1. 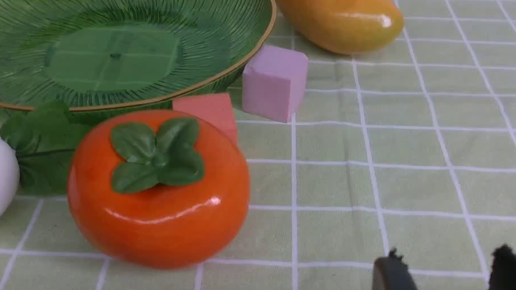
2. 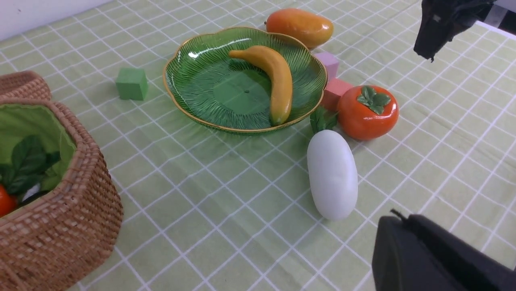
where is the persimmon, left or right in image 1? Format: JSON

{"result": "left"}

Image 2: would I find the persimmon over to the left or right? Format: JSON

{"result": "right"}

